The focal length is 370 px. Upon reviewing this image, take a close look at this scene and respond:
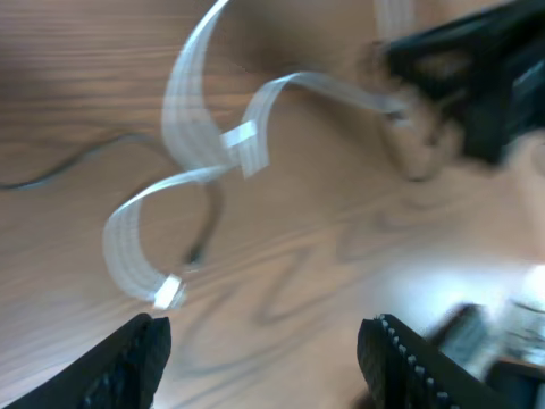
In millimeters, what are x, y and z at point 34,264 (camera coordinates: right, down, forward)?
(-192, 48, 292)

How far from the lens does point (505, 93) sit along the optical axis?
0.645 ft

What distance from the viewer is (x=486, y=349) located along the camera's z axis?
1.879ft

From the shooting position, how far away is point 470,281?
0.620m

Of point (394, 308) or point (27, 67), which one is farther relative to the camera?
point (394, 308)

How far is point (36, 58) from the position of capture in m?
0.326

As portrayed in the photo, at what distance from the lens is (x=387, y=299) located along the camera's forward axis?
503mm

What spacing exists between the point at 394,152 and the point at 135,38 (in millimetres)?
401

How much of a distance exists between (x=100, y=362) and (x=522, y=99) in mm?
226

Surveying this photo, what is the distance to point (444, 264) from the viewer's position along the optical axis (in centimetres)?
59.0

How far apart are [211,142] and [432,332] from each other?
16.29 inches

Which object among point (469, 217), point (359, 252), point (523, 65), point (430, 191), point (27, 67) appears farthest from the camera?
point (469, 217)

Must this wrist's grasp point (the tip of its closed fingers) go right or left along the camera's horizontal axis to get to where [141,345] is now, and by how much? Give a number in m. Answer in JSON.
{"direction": "left", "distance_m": 0.027}

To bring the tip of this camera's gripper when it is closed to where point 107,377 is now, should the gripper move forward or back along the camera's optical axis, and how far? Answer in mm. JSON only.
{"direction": "back", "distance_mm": 29}

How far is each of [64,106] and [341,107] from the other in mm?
359

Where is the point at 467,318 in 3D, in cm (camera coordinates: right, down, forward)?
(29.8, 17.5, 56.5)

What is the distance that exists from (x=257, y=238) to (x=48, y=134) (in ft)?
0.739

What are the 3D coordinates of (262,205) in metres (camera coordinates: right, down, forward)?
(-0.011, 0.001, 0.426)

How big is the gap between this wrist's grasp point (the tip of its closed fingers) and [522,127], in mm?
191

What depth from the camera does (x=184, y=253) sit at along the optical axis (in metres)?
0.362

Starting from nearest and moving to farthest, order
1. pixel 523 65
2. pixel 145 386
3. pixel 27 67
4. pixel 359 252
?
pixel 145 386 < pixel 523 65 < pixel 27 67 < pixel 359 252

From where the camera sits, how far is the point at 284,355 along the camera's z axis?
0.398 meters

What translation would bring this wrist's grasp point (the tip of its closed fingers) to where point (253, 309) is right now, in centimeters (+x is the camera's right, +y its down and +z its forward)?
(-1.7, 7.7, 29.5)

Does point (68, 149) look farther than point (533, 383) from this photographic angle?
No

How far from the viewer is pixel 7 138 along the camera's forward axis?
0.985 feet

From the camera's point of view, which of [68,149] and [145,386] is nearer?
[145,386]

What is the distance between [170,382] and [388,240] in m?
0.345
